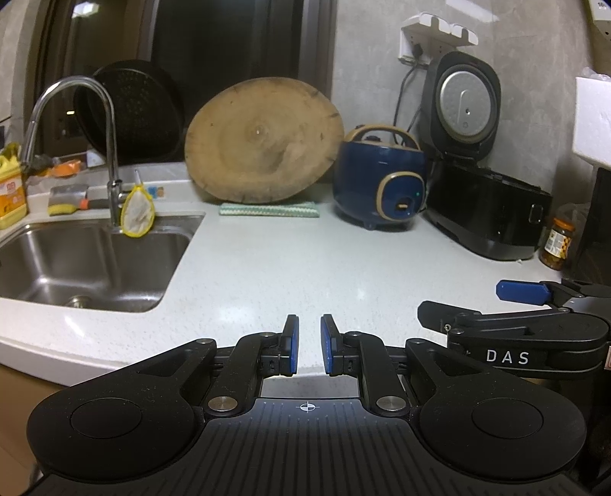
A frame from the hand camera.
Pixel column 354, row 9 has a depth from the camera of 55.9 centimeters.
The camera sees pixel column 497, row 141 at a depth of 71.9 centimeters.
The distance separating pixel column 304, row 154 and pixel column 121, row 170 is roughly 52.7 centimeters.
Pixel column 304, row 154 is more remote from the camera than pixel column 408, row 363 by 56.9 centimeters.
